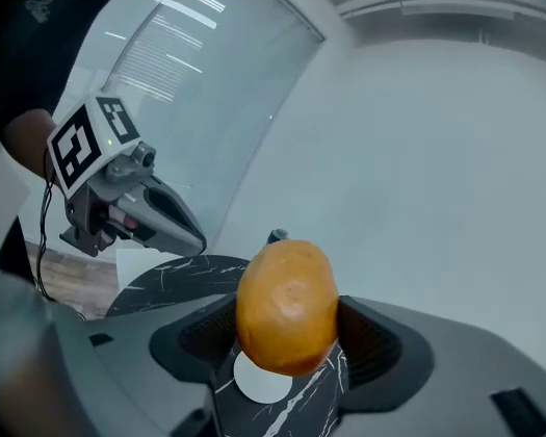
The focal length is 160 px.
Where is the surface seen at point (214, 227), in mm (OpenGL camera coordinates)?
(-485, -73, -1280)

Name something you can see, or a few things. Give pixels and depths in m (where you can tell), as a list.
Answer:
- plate (258, 384)
- food (285, 304): 0.070 m

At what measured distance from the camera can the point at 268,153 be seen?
1.080 m

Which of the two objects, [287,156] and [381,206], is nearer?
[381,206]

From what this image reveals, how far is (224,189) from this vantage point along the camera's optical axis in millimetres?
1175

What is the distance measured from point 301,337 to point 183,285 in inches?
20.17

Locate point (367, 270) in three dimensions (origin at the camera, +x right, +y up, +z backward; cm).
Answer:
(41.5, -23.1, -60.0)

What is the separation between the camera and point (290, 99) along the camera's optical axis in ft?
3.345

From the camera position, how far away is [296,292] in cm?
7.3

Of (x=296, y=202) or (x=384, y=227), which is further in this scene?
(x=296, y=202)

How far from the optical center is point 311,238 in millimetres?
823

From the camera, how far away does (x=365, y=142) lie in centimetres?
69.1

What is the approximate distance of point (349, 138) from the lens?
2.446ft

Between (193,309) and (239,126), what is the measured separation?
1.171 m

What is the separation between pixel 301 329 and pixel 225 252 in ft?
4.234

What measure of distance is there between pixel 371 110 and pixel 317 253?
1.005m

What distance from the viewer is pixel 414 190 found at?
20.19 inches

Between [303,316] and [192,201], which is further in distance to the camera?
[192,201]
